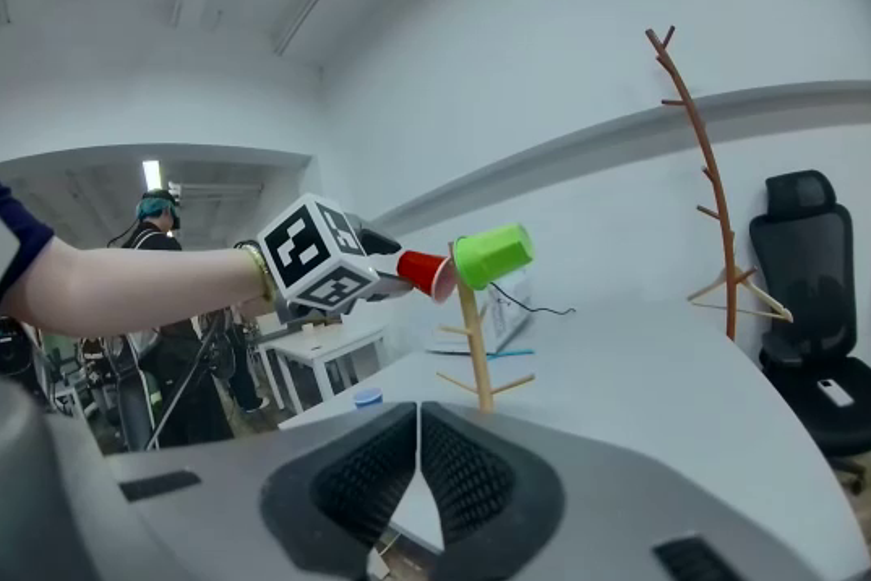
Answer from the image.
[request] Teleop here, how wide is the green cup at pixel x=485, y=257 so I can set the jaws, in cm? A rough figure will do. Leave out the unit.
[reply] 5
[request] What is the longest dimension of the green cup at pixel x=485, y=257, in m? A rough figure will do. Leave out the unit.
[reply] 0.09
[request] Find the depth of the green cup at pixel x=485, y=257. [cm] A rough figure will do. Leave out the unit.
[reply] 27
